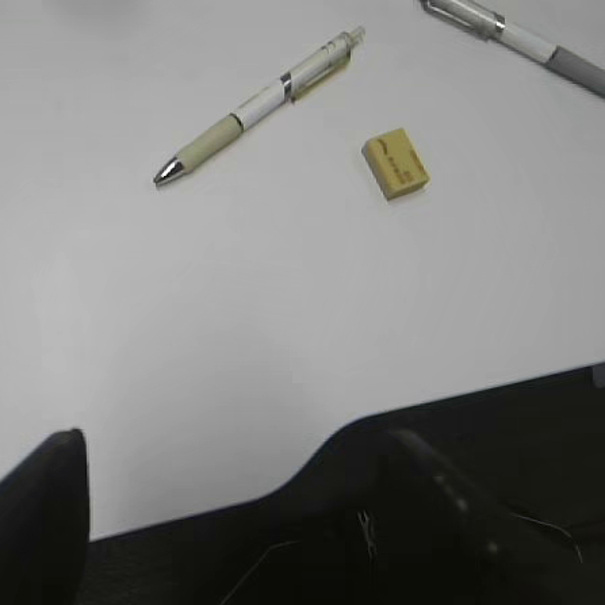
TCP vertical move in camera frame for the eraser = up
TCP vertical move in camera frame for the cream-barrelled pen @ x=333, y=54 = up
side offset the cream-barrelled pen @ x=333, y=54 (cm; use signs: + is right) = +5.9
